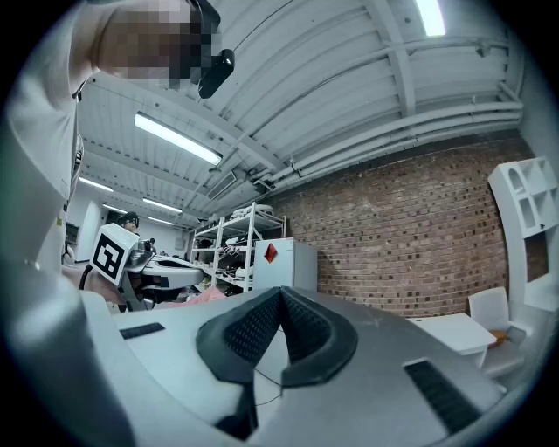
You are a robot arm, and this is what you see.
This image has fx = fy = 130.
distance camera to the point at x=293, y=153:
1.97m
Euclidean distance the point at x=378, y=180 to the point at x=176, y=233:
6.71m
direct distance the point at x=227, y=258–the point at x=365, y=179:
2.45m
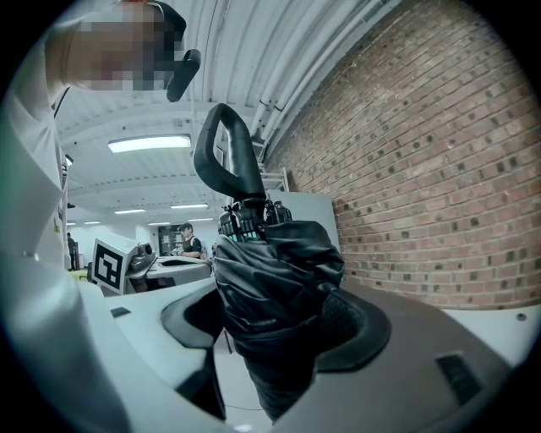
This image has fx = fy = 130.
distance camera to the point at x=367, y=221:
0.71m
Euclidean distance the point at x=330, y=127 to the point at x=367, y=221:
0.80m
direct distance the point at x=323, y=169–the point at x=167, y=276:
1.17m
